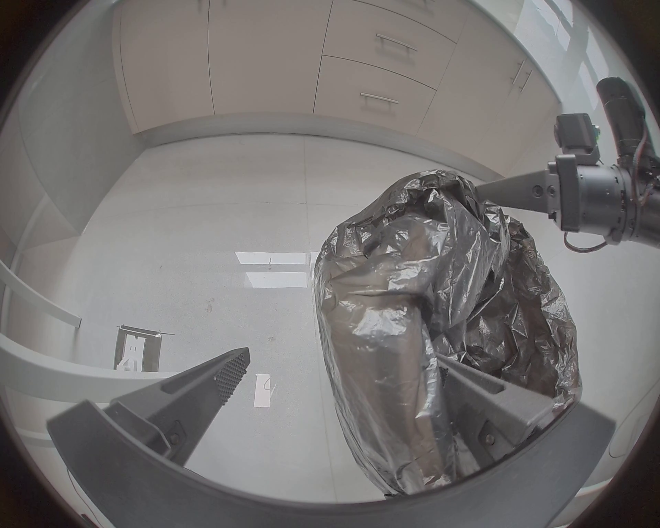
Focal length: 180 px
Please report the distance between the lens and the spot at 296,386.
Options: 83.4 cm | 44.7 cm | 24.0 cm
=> 24.0 cm
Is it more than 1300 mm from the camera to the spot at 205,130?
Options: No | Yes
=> No
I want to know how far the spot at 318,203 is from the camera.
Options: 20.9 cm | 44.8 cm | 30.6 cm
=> 44.8 cm
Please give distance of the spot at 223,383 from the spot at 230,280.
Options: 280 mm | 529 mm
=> 280 mm
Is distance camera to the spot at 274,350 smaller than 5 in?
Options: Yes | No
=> No
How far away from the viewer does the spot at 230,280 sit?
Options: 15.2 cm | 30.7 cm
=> 30.7 cm
